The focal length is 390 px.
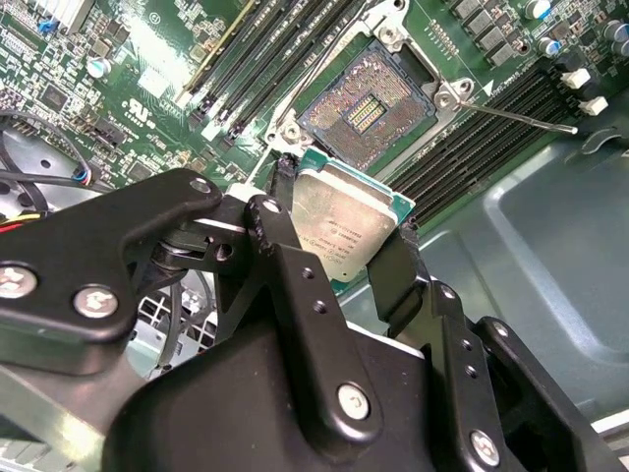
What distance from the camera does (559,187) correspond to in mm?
211

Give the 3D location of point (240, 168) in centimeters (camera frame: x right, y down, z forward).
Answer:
(-4.4, -4.0, 23.7)

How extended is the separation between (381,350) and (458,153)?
171 mm

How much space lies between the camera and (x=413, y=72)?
0.665 feet

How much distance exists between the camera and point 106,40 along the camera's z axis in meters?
0.20

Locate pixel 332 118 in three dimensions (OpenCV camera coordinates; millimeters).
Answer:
(11, -64, 216)

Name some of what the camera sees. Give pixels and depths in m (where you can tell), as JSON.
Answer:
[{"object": "cpu", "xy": [346, 221], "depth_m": 0.143}, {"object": "thin locking lever", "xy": [521, 117]}]

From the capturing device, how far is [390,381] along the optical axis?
0.270ft

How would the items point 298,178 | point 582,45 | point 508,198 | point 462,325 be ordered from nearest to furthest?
point 462,325, point 298,178, point 582,45, point 508,198

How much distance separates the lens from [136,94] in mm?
212

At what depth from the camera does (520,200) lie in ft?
0.74

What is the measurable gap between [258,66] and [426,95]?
9.0 cm

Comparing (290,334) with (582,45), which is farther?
(582,45)

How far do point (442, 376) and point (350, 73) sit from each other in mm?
165

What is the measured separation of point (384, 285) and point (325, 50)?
121mm

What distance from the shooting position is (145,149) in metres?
0.23

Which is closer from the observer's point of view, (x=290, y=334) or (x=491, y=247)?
(x=290, y=334)

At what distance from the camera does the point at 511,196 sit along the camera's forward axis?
234 mm
